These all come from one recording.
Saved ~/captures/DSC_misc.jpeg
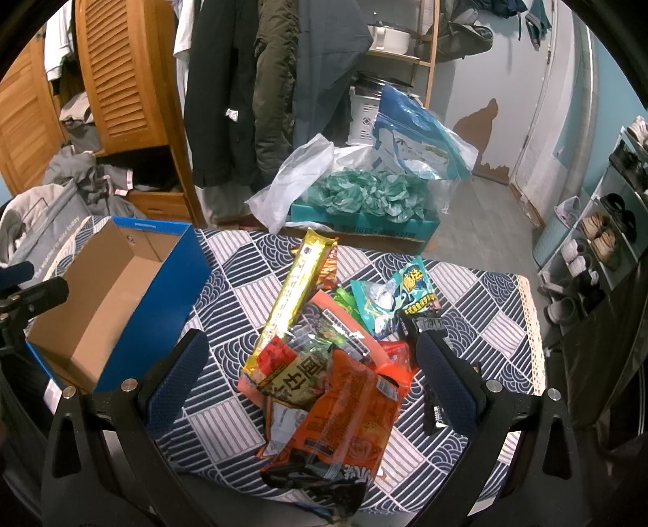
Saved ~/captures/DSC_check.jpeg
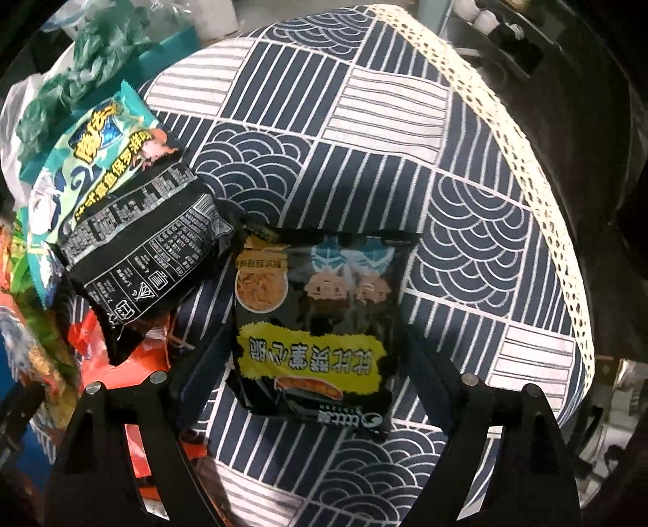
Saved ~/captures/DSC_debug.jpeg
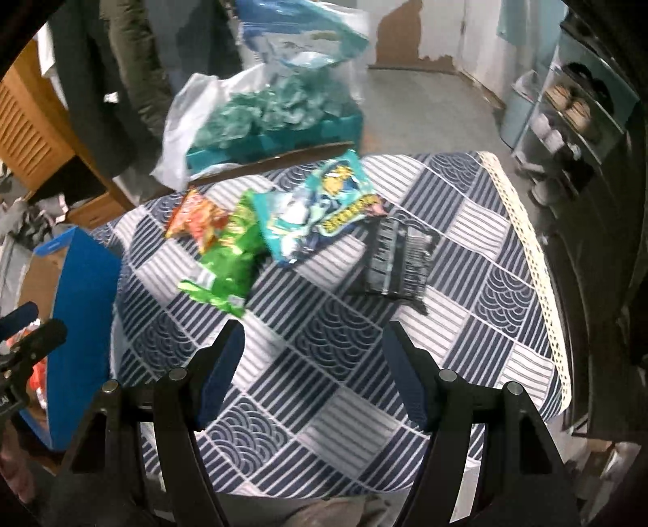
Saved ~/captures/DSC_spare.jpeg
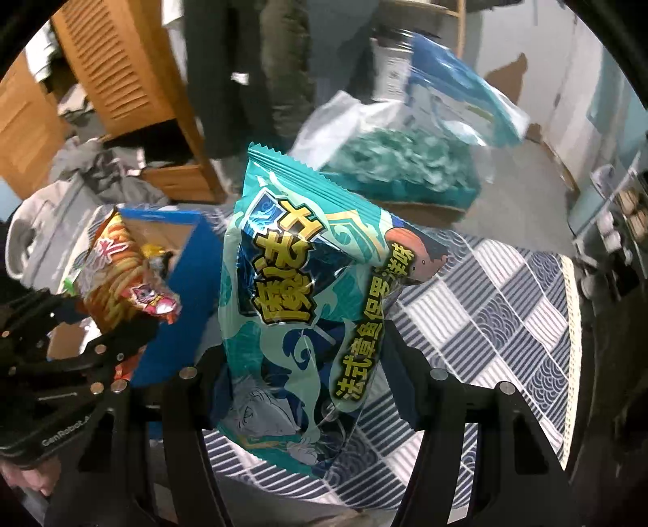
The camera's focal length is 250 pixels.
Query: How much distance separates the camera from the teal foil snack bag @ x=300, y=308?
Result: 95 mm
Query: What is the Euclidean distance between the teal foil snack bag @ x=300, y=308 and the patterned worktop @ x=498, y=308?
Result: 355 mm
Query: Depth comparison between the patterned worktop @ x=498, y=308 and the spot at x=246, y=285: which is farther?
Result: the patterned worktop @ x=498, y=308
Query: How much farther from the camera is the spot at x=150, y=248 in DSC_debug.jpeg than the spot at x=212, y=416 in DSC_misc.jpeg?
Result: 48 mm
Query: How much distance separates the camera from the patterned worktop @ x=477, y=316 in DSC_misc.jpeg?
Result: 361 mm
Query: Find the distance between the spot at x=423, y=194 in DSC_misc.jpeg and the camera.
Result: 467 mm
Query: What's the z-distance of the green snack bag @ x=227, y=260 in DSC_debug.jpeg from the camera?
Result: 246 mm
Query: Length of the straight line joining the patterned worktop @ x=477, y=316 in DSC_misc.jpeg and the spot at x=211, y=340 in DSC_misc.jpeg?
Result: 431 mm
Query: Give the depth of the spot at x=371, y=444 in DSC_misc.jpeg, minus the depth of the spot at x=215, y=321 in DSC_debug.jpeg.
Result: -99 mm
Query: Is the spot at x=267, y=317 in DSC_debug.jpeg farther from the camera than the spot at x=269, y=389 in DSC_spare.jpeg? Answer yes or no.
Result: yes
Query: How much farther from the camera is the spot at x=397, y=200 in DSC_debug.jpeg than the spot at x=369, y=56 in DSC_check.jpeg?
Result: 172 mm
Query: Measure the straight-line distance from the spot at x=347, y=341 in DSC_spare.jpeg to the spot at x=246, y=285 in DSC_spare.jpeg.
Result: 47 mm
